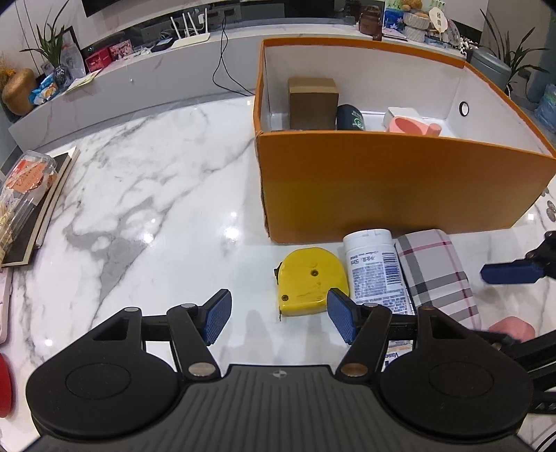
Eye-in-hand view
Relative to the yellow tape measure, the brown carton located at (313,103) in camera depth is farther.
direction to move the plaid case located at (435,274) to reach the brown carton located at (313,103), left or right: left
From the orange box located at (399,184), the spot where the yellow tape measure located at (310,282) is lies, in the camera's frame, 6 cm left, 7 cm down and 3 cm forward.
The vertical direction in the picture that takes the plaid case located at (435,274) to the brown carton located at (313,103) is up.
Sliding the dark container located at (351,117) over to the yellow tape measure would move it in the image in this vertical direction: down.
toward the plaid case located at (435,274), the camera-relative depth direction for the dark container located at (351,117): closer
